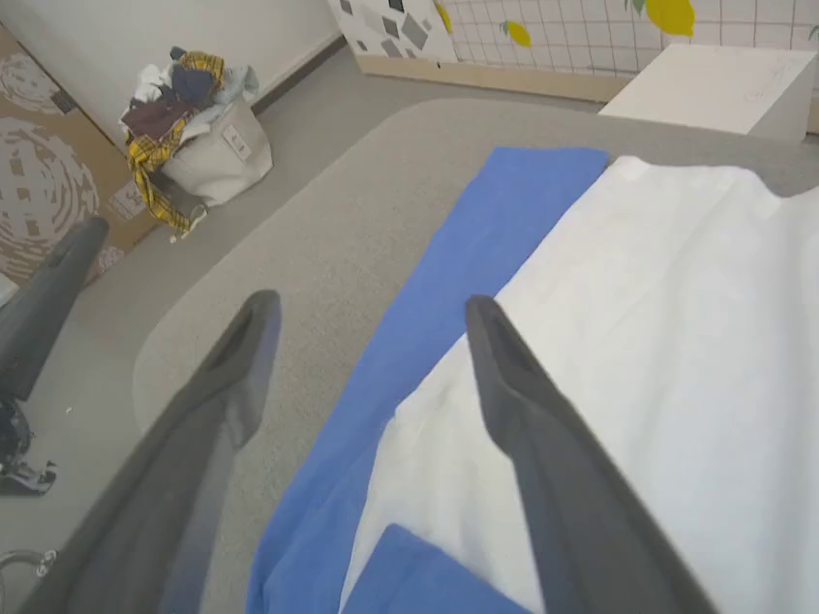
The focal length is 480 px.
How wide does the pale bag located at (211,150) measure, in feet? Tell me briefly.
About 0.8 feet, judging by the image.
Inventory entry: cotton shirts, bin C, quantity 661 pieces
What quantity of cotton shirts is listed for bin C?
661 pieces
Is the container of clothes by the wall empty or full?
Full to overflowing
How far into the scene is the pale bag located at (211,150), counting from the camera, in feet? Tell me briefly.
It's roughly 5.1 feet from the lens.
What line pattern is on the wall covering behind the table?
A grid of squares
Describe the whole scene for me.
Two dark gripper fingers reach over a grey table where a blue and white piece of fabric is spread out. On the floor beyond are a heap of clothes in a pale container and a brown cardboard box. The wall behind the table is decorated with yellow lemons, and a white box-like object sits near it.
